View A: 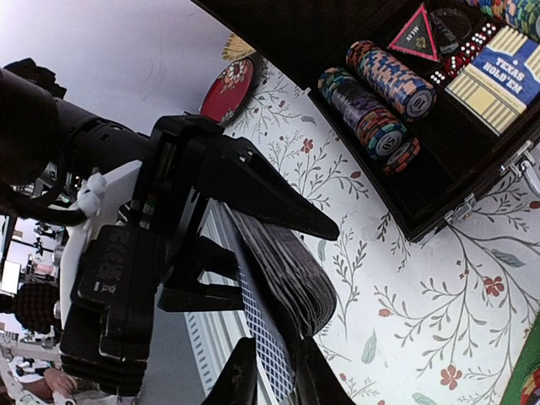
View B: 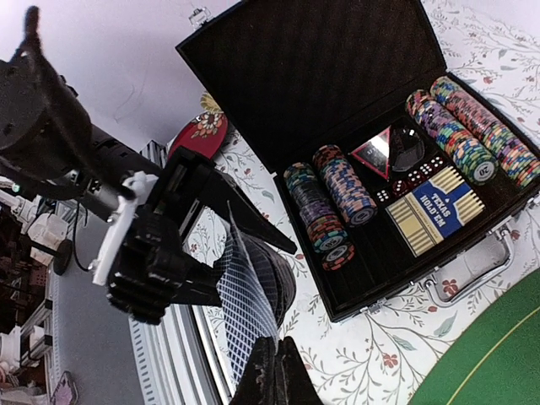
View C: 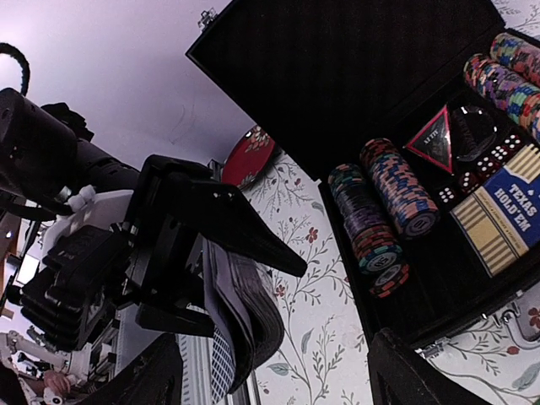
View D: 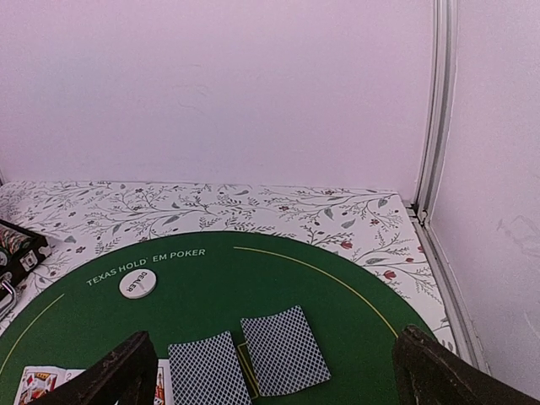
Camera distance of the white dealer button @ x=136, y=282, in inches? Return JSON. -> {"value_in": 12.0}
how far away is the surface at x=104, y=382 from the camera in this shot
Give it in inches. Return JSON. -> {"value_in": 2.4}
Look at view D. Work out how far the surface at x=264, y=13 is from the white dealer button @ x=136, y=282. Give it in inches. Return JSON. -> {"value_in": 16.7}
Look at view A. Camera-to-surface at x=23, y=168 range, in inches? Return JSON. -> {"value_in": 3.9}
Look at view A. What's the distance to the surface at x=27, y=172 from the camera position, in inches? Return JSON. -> {"value_in": 4.2}
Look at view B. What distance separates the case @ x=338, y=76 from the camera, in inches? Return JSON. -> {"value_in": 13.1}
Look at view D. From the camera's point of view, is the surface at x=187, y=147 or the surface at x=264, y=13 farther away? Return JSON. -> {"value": "surface at x=187, y=147"}
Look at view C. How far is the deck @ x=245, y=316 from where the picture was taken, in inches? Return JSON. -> {"value_in": 4.3}
